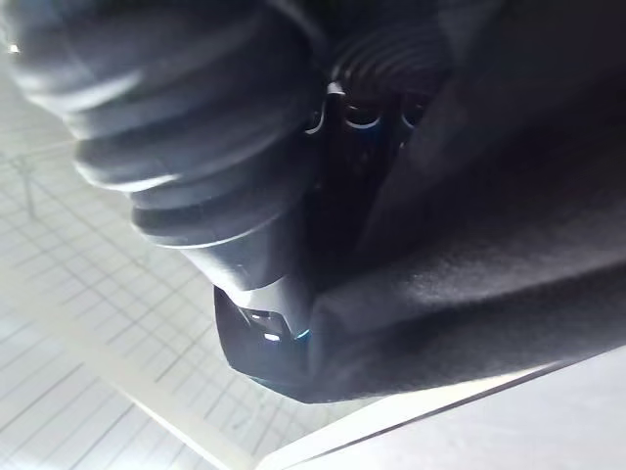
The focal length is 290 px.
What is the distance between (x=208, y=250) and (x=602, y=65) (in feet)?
0.247

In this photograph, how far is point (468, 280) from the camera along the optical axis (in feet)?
0.230

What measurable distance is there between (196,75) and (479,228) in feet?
0.215

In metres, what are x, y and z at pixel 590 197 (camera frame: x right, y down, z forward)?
(0.057, -0.010, 0.060)

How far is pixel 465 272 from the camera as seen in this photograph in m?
0.070

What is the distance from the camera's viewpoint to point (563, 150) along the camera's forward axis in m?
0.061

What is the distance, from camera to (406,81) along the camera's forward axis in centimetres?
7.0

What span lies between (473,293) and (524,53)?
1.88 inches

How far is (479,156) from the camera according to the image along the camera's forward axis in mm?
66

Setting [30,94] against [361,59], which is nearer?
[30,94]

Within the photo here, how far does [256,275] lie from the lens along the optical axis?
0.233 feet

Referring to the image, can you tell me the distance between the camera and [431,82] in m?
0.067

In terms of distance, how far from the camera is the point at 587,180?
60 millimetres

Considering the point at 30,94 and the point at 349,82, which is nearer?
the point at 30,94

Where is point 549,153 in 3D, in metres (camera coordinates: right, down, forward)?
(0.050, -0.019, 0.062)

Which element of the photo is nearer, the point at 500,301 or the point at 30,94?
the point at 30,94

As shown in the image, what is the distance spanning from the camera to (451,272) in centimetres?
7.1

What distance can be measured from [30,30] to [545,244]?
9.6 centimetres

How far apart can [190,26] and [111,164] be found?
0.026m

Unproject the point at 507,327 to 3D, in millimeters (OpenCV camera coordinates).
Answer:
(42, 17, 63)
